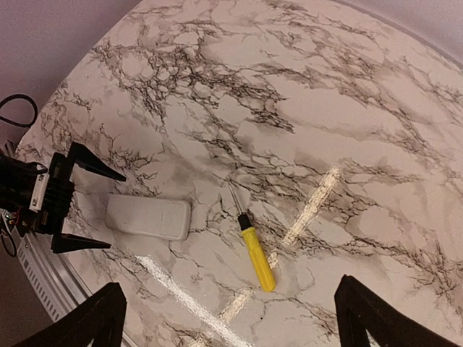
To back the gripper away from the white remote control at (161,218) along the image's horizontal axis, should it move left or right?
right

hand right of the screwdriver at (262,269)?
nope

